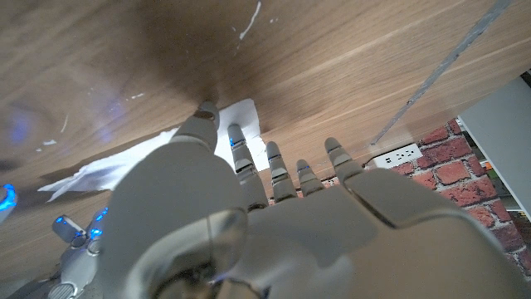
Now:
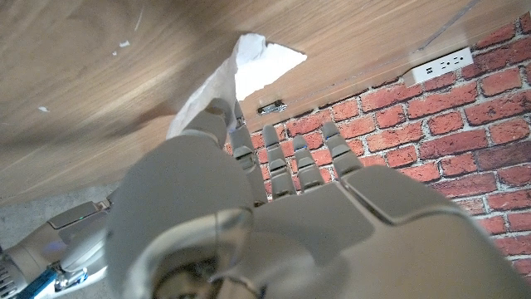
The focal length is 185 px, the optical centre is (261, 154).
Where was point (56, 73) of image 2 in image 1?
out of view
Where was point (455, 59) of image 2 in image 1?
[407, 152]
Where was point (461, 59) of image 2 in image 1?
[412, 152]
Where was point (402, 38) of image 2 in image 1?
[351, 137]
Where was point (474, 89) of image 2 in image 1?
[432, 177]
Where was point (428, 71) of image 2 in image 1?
[387, 160]
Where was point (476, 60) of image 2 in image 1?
[425, 153]
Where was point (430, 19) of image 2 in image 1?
[368, 125]
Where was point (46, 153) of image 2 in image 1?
out of view
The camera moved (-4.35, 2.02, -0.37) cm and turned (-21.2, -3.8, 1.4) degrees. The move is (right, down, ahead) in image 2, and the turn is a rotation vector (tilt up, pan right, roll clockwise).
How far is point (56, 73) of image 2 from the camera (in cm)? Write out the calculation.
In image 1: out of view, so can't triangulate
Depth by eye ≈ 13.9 cm
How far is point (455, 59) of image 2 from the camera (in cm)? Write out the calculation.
In image 1: (407, 152)
Lens distortion: small, but non-square pixels can throw off triangulation
Depth by eye ≈ 52.3 cm
